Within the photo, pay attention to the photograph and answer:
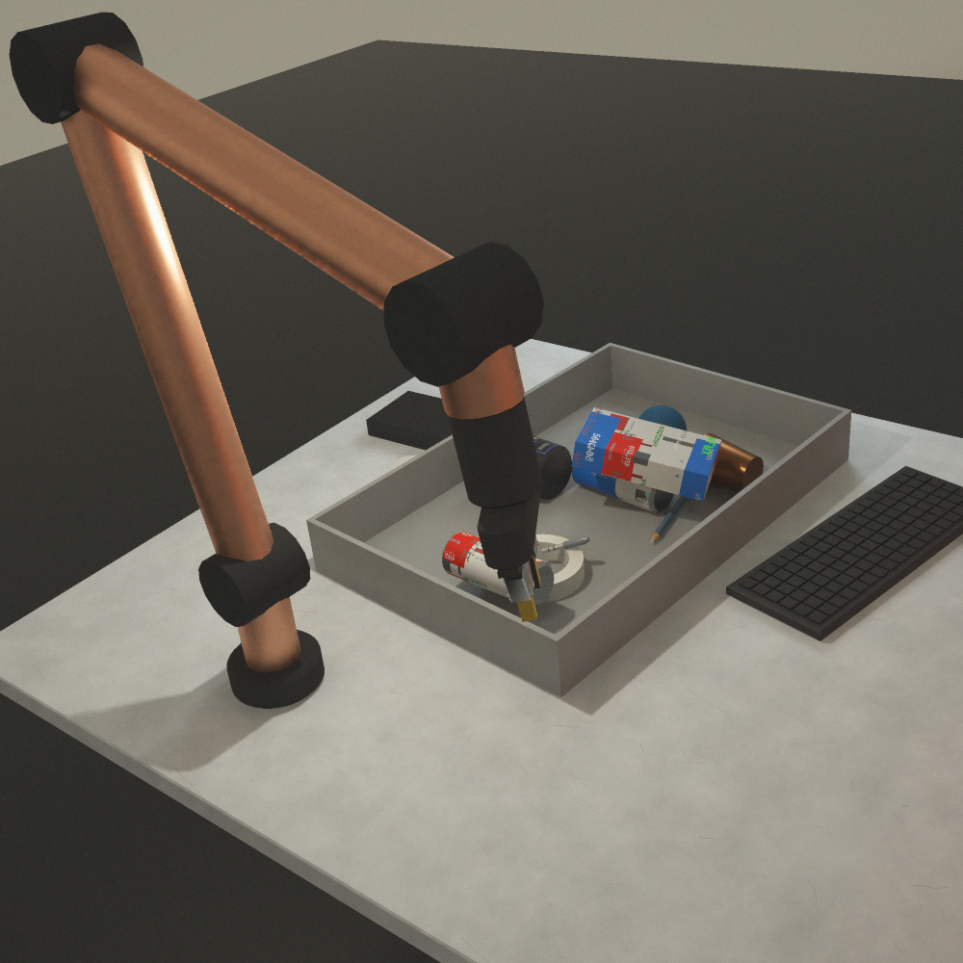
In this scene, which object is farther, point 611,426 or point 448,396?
point 611,426

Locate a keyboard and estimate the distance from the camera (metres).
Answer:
(855, 554), 1.452 metres

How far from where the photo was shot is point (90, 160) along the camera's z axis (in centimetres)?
111.2

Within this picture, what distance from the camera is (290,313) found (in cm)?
390.8

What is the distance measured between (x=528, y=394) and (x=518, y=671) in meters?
0.528

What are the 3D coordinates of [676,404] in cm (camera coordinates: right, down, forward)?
(28.7, -11.3, 182.8)

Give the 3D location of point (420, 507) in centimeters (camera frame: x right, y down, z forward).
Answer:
(-8.1, 3.5, 165.7)

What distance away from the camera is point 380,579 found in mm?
1458

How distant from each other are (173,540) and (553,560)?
0.512m

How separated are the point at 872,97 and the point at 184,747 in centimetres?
497.3

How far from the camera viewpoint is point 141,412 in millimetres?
3396

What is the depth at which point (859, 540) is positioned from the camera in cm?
147.4

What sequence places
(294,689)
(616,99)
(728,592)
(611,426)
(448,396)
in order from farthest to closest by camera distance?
(616,99) → (611,426) → (728,592) → (294,689) → (448,396)

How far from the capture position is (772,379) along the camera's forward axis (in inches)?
126.58

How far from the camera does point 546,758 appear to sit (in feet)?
4.047

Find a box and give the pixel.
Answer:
(646,454)

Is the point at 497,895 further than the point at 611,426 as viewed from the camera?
No

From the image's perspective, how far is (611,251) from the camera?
13.478ft

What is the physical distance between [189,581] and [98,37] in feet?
2.305
